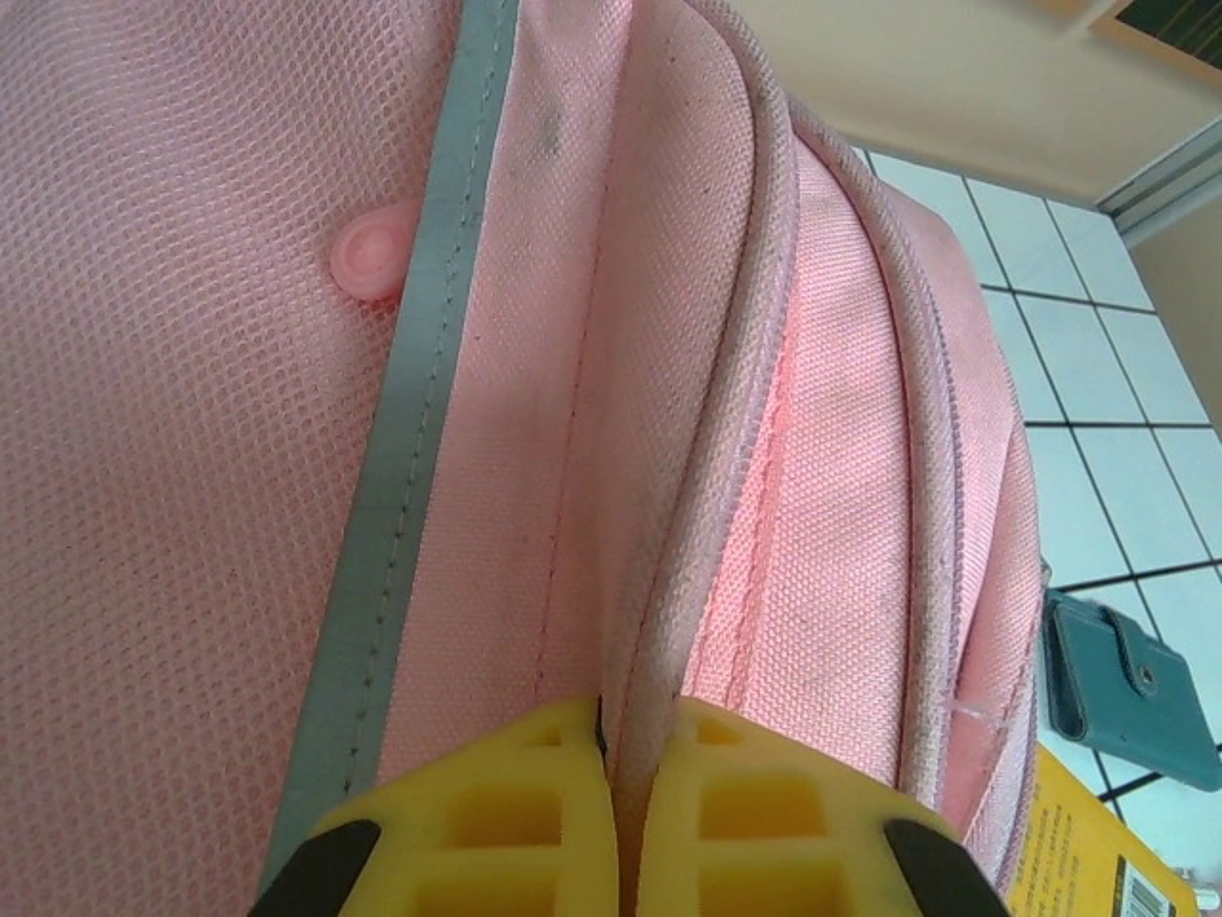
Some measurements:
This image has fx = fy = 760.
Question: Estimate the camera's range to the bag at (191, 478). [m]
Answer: 0.110 metres.

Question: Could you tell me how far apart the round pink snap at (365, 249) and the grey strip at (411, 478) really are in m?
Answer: 0.038 metres.

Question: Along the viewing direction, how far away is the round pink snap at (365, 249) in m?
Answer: 0.118 metres.

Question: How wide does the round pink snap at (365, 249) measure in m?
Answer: 0.012 metres.

